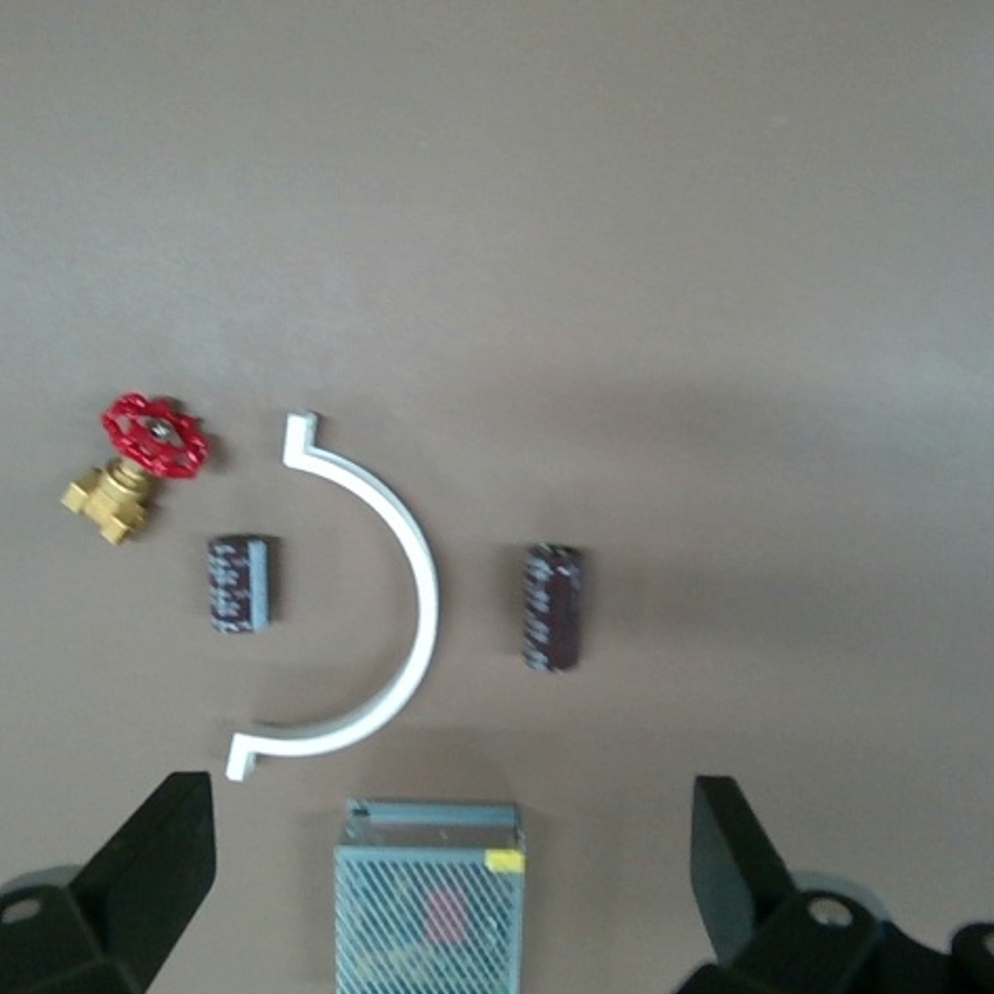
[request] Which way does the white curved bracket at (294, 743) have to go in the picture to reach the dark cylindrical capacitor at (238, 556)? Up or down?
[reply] Up.
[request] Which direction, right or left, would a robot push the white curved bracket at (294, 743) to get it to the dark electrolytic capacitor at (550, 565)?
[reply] Right.
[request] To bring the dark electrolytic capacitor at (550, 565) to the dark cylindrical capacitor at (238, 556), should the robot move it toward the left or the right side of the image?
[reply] Left.
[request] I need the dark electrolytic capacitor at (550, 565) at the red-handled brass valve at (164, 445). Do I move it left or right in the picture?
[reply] Left.
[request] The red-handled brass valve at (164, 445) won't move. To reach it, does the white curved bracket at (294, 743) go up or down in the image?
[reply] Up.
